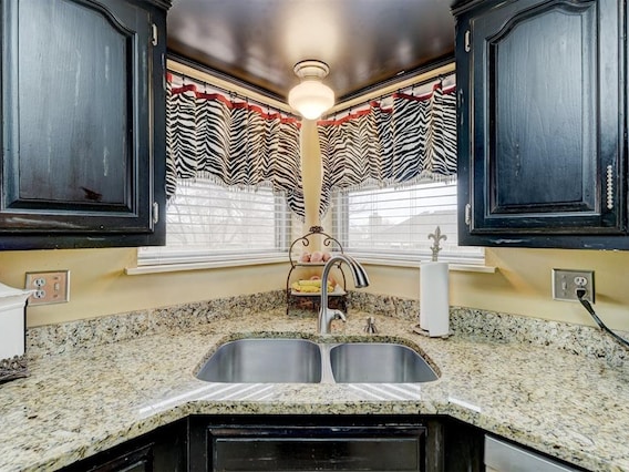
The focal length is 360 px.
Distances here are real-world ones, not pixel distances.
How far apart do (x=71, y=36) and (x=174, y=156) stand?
0.59 metres

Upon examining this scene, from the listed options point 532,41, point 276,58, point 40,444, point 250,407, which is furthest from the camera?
point 276,58

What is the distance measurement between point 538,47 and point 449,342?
1.04 m

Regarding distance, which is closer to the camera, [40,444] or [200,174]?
[40,444]

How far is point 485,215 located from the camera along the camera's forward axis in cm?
119

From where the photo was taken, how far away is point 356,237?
2.09 meters

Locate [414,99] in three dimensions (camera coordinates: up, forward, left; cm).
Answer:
(65, 172, -48)

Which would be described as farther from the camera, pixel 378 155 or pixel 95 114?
pixel 378 155

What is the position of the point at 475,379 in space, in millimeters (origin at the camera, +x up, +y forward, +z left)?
(-420, 1054, -472)

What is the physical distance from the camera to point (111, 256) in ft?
4.62

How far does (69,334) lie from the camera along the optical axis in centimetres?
128

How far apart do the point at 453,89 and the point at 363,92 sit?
525mm

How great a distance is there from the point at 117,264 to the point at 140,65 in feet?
2.45

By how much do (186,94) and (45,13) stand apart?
65 cm

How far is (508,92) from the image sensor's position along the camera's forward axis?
1.15 m

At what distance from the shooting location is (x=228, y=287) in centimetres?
181

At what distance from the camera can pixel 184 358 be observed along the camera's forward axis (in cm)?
123

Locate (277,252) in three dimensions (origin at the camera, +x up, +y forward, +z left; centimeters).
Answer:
(-9, 210, 22)

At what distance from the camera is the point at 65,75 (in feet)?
3.30

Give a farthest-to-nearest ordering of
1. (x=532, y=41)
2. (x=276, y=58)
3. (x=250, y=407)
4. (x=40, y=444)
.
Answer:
(x=276, y=58), (x=532, y=41), (x=250, y=407), (x=40, y=444)

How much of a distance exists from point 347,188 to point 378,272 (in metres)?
0.51

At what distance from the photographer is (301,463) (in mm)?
961

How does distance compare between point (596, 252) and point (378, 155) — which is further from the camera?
point (378, 155)
